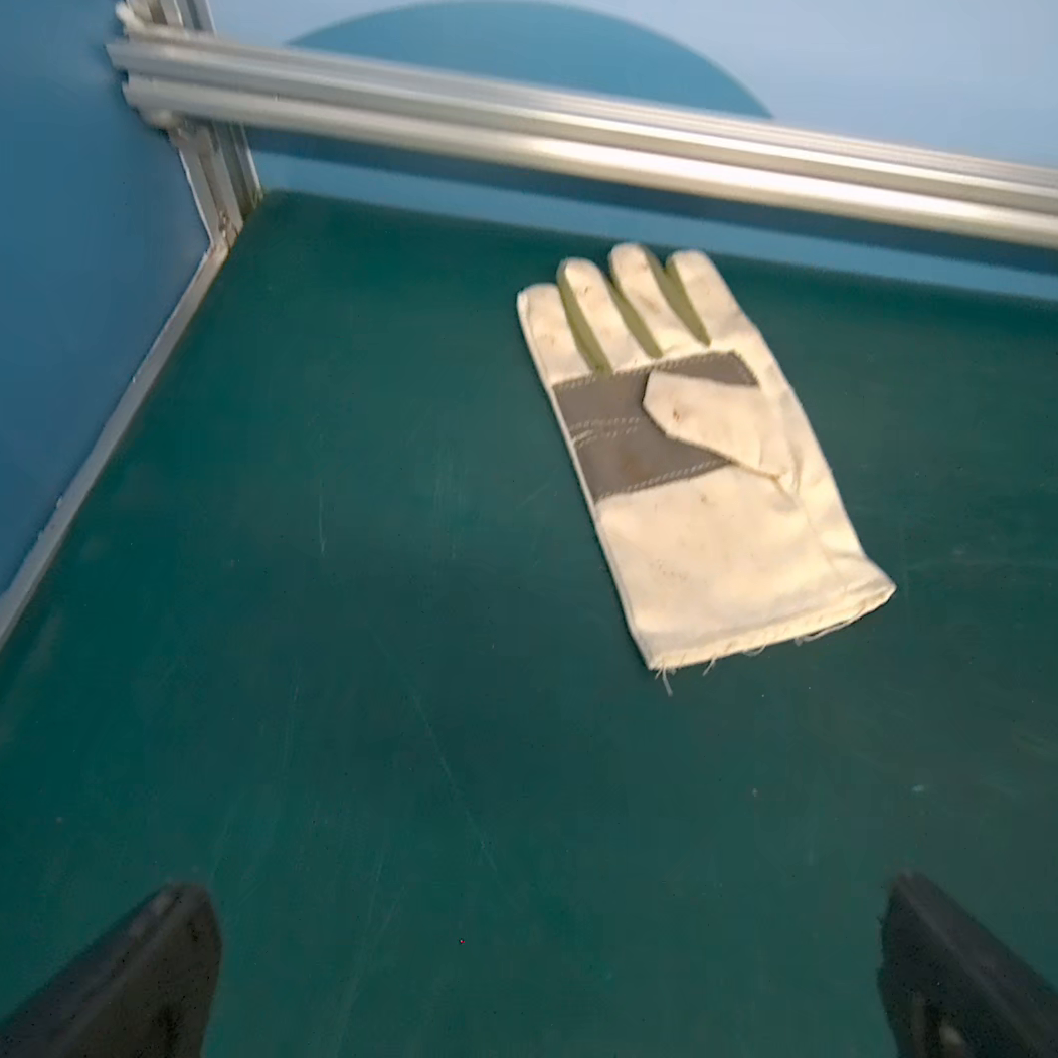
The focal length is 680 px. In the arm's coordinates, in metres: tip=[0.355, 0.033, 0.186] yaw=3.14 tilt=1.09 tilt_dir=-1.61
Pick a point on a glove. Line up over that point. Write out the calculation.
Glove: pixel (738, 565)
Spot straight below the gripper: (514, 957)
Gap right in the image ≈ 0.102 m
Gap up in the image ≈ 0.145 m
Image right, in the arm's axes = (cos(yaw), sin(yaw)) = (cos(3.14), sin(3.14)) = (-1.000, 0.002)
Image up, in the arm's axes = (-sin(yaw), cos(yaw)) = (-0.002, -1.000)
Move = gap right × image right + gap up × image up = 0.102 × (-1.000, 0.002) + 0.145 × (-0.002, -1.000) = (-0.102, -0.145) m
Goal = tip + move = (0.355, 0.033) + (-0.102, -0.145) = (0.253, -0.112) m
Distance to move = √((-0.102)² + (-0.145)²) = 0.177 m
Already lined up (within 0.02 m)? 0.177 ≥ 0.02, so no
